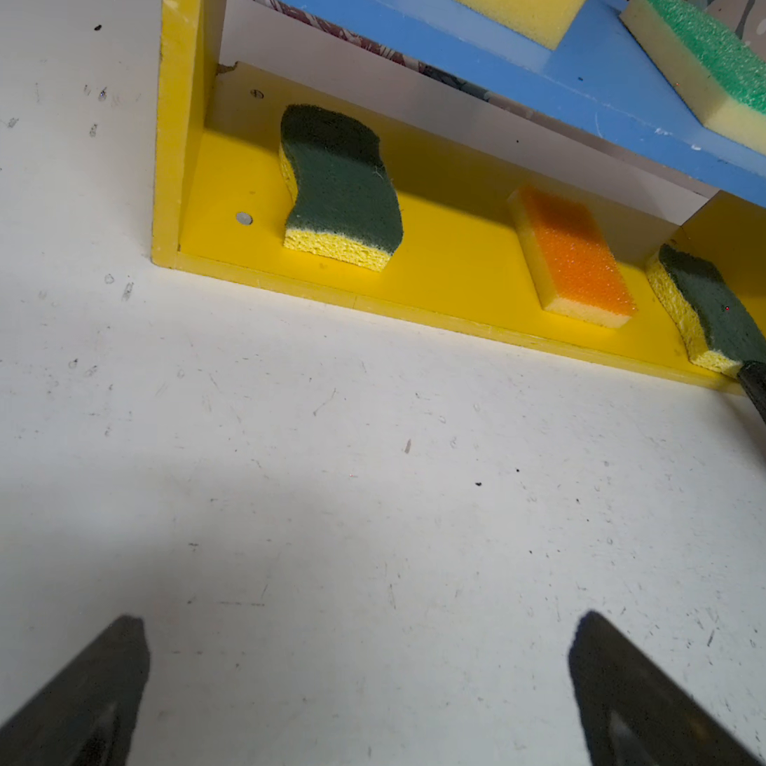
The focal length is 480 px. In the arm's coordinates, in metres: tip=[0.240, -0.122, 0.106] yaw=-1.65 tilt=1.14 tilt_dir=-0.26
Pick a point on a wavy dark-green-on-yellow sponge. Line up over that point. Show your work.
Wavy dark-green-on-yellow sponge: pixel (342, 223)
Spot straight below the gripper: (249, 687)
Gap right in the picture ≈ 0.018 m
Gap up in the picture ≈ 0.202 m
Picture right, in the arm's axes = (cos(yaw), sin(yaw)) = (cos(-1.65), sin(-1.65)) = (-0.079, -0.997)
Picture up, in the arm's axes = (-sin(yaw), cos(yaw)) = (0.997, -0.079)
Move = gap right * picture right + gap up * picture up = 0.018 * (-0.079, -0.997) + 0.202 * (0.997, -0.079) = (0.200, -0.034) m
Goal = tip + move = (0.240, -0.122) + (0.200, -0.034) = (0.440, -0.156) m
Distance to move = sqrt(0.200^2 + (-0.034)^2) = 0.203 m
Already lined up (within 0.02 m)? 0.203 >= 0.02, so no
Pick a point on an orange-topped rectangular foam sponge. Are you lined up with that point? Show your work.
Orange-topped rectangular foam sponge: pixel (571, 261)
Spot straight below the gripper: (249, 687)
Gap right in the picture ≈ 0.194 m
Gap up in the picture ≈ 0.245 m
Picture right, in the arm's axes = (cos(yaw), sin(yaw)) = (cos(-1.65), sin(-1.65)) = (-0.079, -0.997)
Picture up, in the arm's axes = (-sin(yaw), cos(yaw)) = (0.997, -0.079)
Move = gap right * picture right + gap up * picture up = 0.194 * (-0.079, -0.997) + 0.245 * (0.997, -0.079) = (0.229, -0.213) m
Goal = tip + move = (0.240, -0.122) + (0.229, -0.213) = (0.469, -0.335) m
Distance to move = sqrt(0.229^2 + (-0.213)^2) = 0.313 m
Lined up (within 0.02 m)? 0.313 >= 0.02, so no
